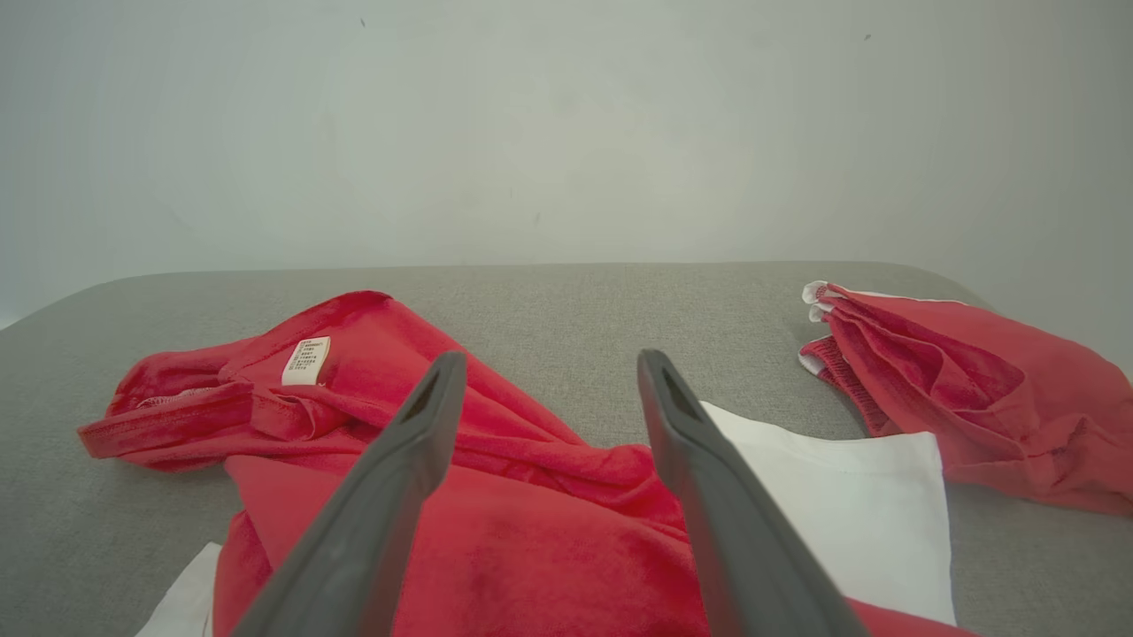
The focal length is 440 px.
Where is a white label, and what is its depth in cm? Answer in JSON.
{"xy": [304, 364], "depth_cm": 25.4}
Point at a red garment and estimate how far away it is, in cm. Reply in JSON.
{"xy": [552, 554], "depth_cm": 14.4}
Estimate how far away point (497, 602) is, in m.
0.135
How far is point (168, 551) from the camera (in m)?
0.206
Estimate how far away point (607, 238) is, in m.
0.581
